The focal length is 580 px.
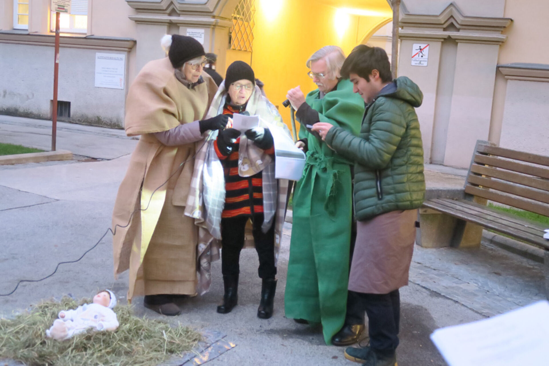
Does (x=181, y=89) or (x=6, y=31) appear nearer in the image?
(x=181, y=89)

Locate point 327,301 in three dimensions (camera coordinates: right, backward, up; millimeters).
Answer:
(312, -3393, -695)

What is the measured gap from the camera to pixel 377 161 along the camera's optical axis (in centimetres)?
288

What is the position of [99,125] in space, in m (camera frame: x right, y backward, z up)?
(-3.82, -12.61, 1.25)

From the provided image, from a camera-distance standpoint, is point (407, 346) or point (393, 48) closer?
point (407, 346)

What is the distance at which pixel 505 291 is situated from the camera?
4457 millimetres

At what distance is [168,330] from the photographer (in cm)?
327

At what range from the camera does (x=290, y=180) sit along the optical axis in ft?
12.7

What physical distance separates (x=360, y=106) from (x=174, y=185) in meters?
1.26

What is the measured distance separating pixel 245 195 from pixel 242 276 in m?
1.05

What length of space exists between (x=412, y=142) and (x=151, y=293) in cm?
188

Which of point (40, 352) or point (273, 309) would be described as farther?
point (273, 309)

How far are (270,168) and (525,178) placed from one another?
104 inches

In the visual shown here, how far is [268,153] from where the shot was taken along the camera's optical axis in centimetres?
361

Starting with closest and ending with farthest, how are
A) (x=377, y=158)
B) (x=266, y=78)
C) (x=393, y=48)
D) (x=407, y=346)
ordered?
(x=377, y=158) < (x=407, y=346) < (x=393, y=48) < (x=266, y=78)

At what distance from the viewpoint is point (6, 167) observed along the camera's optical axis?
25.0ft

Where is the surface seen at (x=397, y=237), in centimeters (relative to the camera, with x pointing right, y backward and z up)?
(62, -295, -28)

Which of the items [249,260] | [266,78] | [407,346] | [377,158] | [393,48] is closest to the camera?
[377,158]

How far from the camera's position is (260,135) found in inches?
137

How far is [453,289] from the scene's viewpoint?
446 cm

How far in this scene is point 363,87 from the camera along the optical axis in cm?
302

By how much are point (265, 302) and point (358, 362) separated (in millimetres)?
788

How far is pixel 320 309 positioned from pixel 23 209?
3500 millimetres
